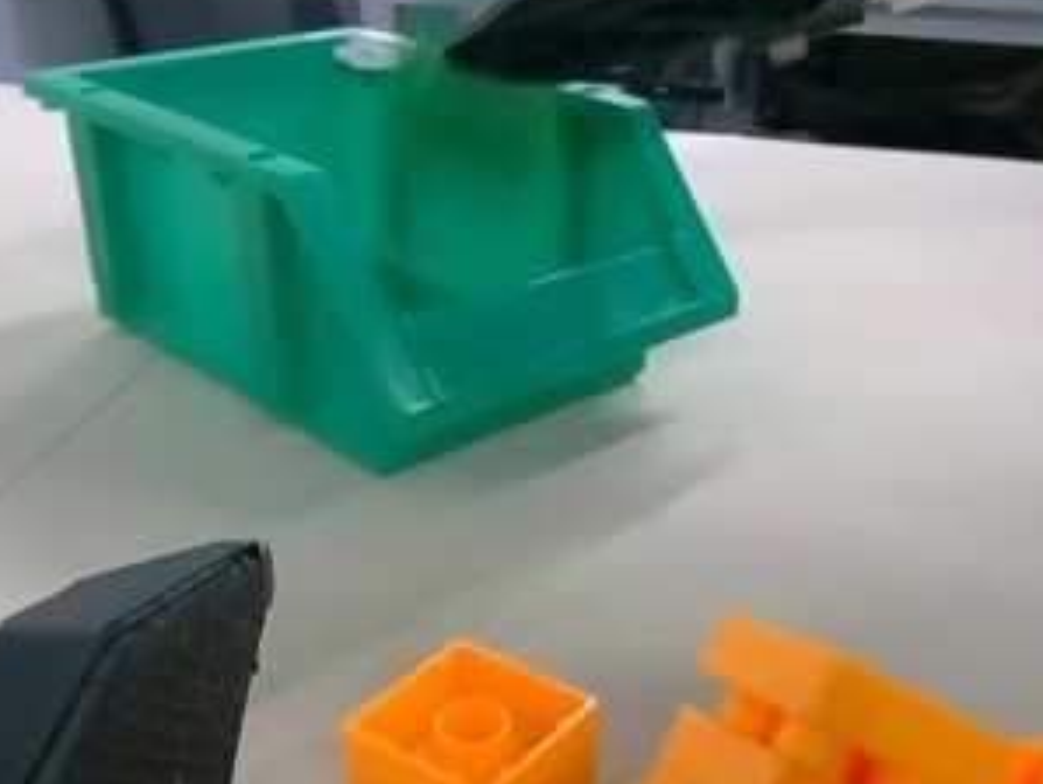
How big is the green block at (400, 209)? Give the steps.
Physical span ≈ 17.8 cm
Endpoints: (102, 309), (656, 124)
Span in pixels = √((656 - 102)² + (309 - 124)²) = 584 px
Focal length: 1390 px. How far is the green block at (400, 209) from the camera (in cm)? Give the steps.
Distance from the camera = focal length × physical span / span in pixels = 1390 × 17.8 / 584 = 42.4 cm
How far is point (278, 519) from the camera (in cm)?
33.6
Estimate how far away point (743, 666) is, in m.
0.196
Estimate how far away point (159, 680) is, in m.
0.080
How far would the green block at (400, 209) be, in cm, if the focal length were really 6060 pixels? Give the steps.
Distance from the camera = focal length × physical span / span in pixels = 6060 × 17.8 / 584 = 184.7 cm
